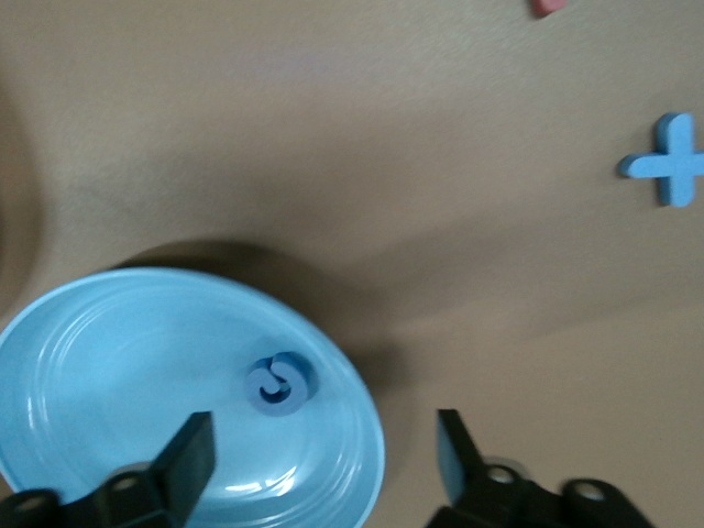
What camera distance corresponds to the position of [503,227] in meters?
0.19

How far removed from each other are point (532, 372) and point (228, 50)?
0.671ft

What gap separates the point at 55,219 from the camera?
7.68 inches

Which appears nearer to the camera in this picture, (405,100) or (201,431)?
(201,431)

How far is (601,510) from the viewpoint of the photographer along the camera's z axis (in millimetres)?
92

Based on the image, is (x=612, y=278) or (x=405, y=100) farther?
(x=612, y=278)

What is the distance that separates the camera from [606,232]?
0.19 m

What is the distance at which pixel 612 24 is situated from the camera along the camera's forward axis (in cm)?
16.0

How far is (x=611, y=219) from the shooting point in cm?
18.7

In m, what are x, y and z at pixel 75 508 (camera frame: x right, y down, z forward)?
(-0.069, 0.060, 0.104)

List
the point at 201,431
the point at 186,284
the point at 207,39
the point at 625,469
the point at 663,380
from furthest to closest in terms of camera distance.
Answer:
the point at 625,469
the point at 663,380
the point at 186,284
the point at 207,39
the point at 201,431

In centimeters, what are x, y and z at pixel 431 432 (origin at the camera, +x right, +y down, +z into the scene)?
(4.2, 9.1, 23.2)

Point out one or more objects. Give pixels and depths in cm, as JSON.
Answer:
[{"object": "small blue letter", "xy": [277, 384], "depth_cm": 21.2}, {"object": "blue plate", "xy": [132, 374], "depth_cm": 21.8}]

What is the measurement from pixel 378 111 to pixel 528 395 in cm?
16.1

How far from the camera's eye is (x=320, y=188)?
0.611 ft

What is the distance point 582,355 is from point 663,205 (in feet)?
0.26

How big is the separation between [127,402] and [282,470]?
91 mm

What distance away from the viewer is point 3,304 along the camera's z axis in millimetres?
212
